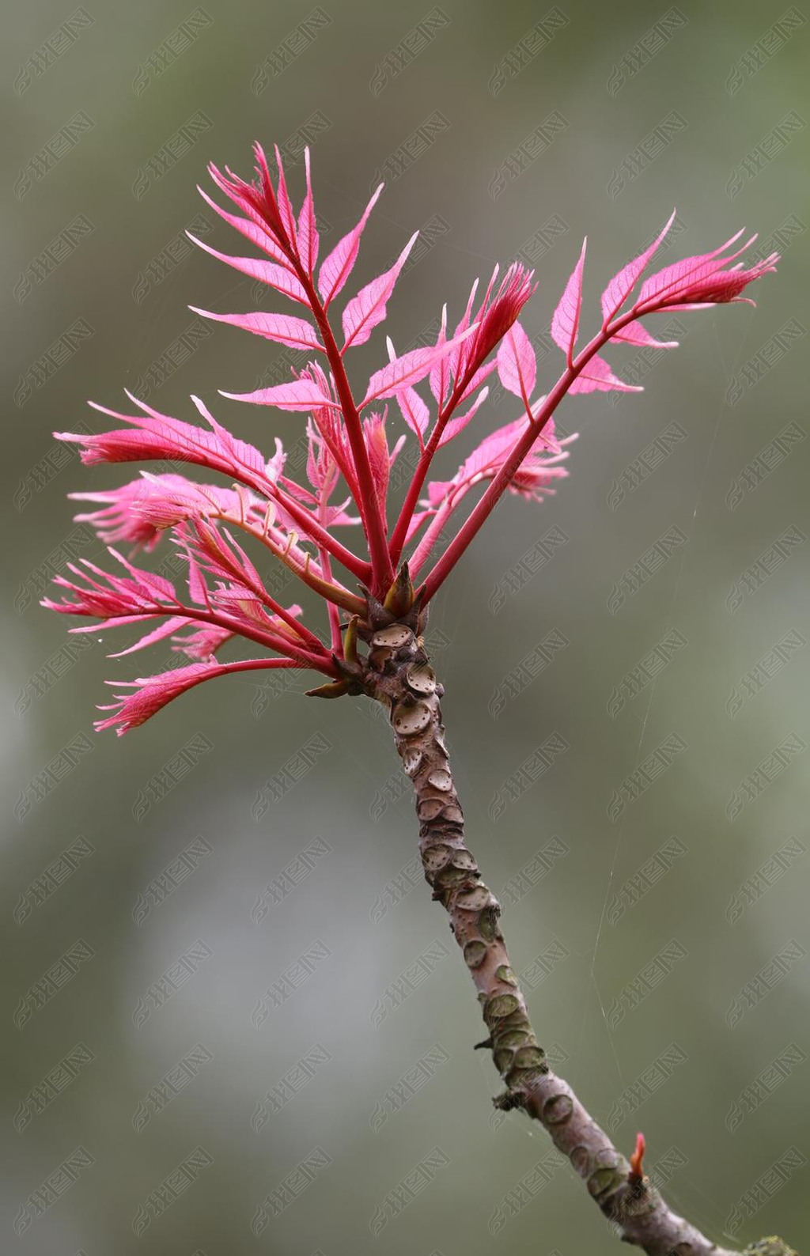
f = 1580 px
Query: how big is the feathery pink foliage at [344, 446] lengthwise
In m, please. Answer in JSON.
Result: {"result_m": 0.188}
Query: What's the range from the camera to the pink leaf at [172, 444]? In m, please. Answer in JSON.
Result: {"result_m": 0.378}
